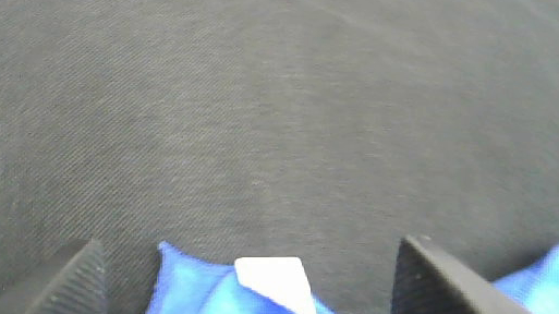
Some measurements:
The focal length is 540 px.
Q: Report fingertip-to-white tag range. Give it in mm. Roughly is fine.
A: about 130 mm
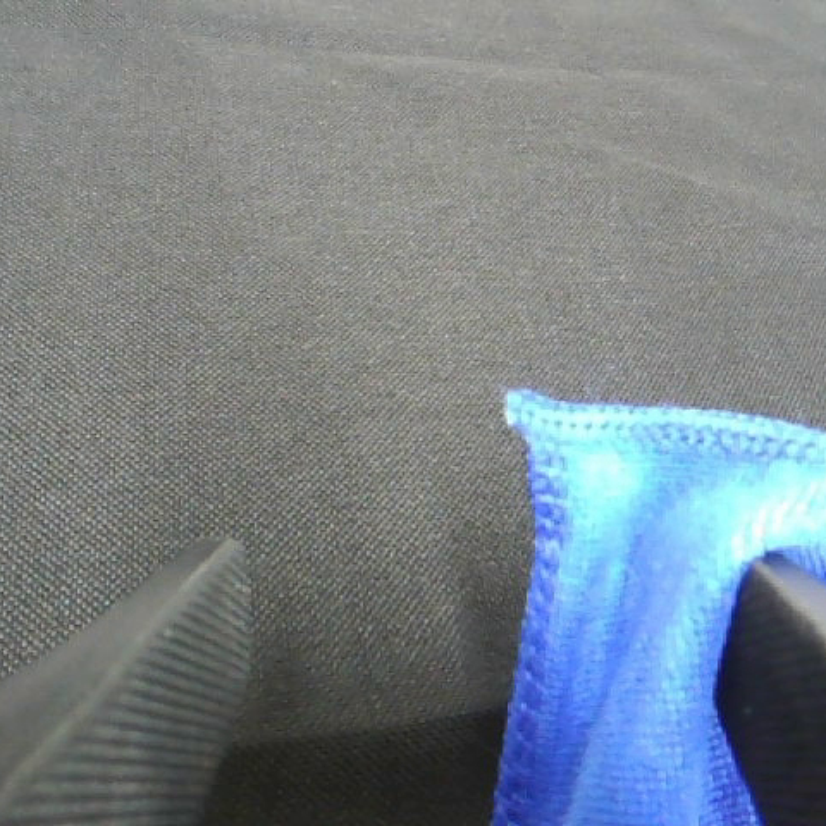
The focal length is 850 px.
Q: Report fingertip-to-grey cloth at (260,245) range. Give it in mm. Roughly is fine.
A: about 205 mm
